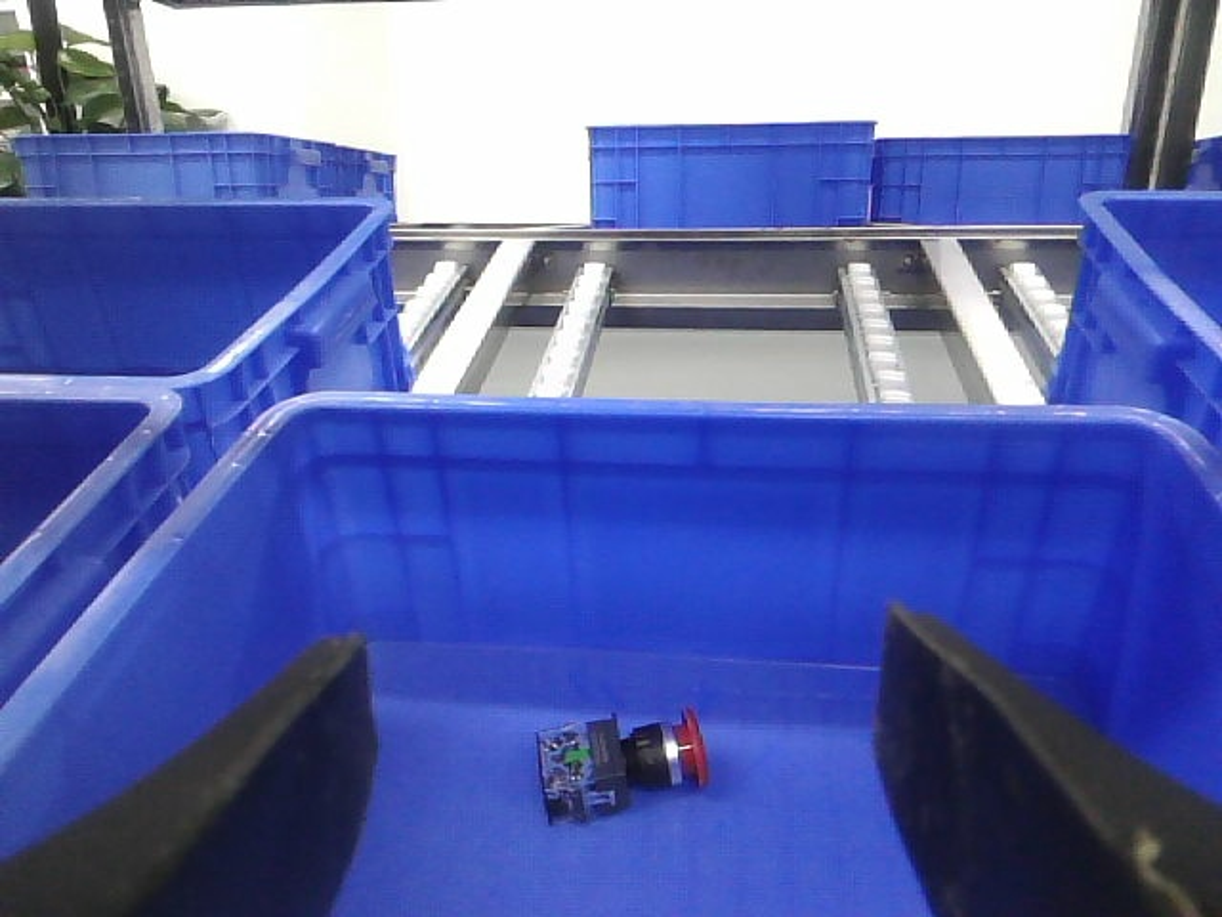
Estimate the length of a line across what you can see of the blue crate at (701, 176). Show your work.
Actual size ≈ 39.0 cm
Edges: (593, 178), (870, 173)
Apparent size = √((870 - 593)² + (178 - 173)²) = 277 px
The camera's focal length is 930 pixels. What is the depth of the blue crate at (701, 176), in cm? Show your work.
Distance = focal length × actual size / apparent size = 930 × 39.0 / 277 = 130.9 cm
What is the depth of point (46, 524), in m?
0.383
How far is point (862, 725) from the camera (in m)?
0.472
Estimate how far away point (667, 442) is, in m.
0.443
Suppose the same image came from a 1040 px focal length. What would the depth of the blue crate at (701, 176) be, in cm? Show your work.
Distance = focal length × actual size / apparent size = 1040 × 39.0 / 277 = 146.4 cm
